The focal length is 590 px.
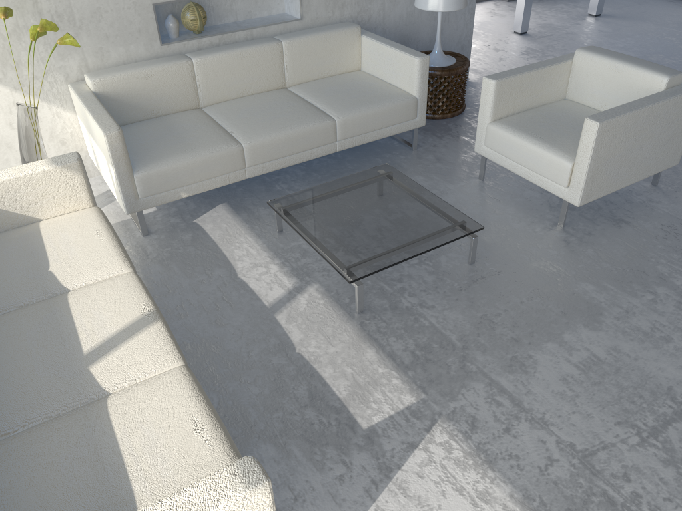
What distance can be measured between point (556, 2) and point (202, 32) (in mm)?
4780

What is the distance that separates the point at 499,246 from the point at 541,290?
1.18 feet

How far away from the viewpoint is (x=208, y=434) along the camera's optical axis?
62.4 inches

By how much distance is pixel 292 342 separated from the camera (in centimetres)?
240

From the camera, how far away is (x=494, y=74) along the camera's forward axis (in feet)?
10.3

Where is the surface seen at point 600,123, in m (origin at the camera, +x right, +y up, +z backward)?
(1.15, 0.59, -2.62)

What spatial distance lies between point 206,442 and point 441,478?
78 centimetres

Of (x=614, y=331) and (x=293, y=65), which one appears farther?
(x=293, y=65)

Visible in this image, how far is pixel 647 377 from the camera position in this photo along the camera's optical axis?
2.20 metres

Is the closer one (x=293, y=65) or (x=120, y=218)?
(x=120, y=218)

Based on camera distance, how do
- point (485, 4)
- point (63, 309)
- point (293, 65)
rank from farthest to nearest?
point (485, 4)
point (293, 65)
point (63, 309)

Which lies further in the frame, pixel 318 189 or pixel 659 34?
pixel 659 34

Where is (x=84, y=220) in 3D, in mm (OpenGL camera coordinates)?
(-1074, 147, -2476)

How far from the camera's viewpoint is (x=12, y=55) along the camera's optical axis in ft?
10.0

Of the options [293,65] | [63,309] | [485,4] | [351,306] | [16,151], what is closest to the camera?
[63,309]

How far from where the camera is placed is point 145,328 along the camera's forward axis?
1.93 metres

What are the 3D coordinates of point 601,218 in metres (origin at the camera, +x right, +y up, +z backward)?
(1.36, 0.19, -3.07)

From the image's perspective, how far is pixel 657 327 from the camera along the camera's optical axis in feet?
7.91

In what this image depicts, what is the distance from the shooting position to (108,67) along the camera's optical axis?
333 cm

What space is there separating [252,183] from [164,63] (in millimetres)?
812

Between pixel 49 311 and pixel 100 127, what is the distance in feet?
3.51

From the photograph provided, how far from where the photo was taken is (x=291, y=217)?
9.19 ft

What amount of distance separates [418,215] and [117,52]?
1952mm
